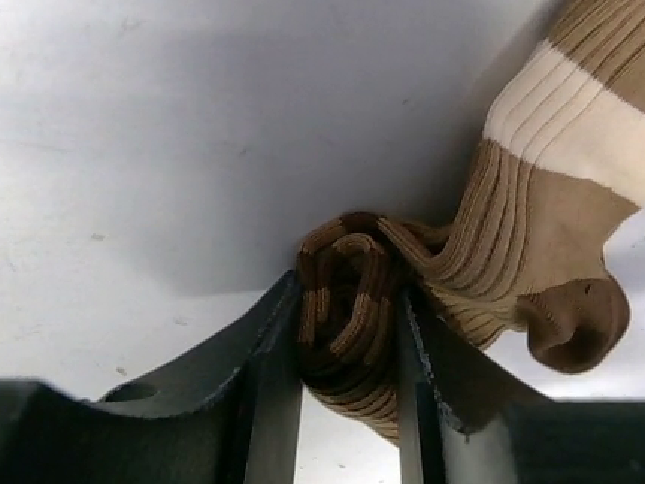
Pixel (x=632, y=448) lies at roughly 3.1 cm from the camera.
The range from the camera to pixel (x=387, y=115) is 12.2 cm.
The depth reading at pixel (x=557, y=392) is 26.5 cm.
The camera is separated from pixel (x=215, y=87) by 10.7 cm.
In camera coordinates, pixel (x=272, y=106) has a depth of 11.4 cm.
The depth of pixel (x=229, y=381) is 8.1 cm.
